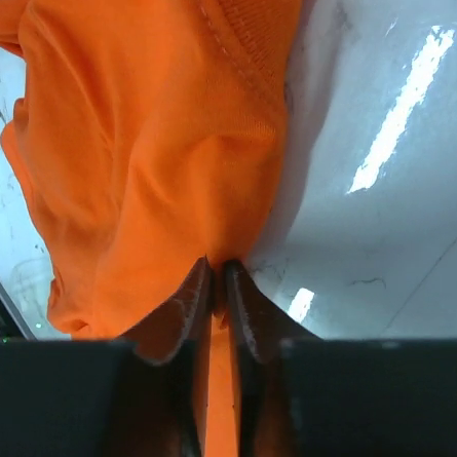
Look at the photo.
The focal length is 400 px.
Prompt: What's the approach-axis offset to the orange cloth at (145, 138) from the fingertips? [m]
Response: 0.029 metres

Prompt: Need to know: does aligning with the orange cloth at (145, 138) require a leftward move of the jaws? (Y/N)
Response: Y

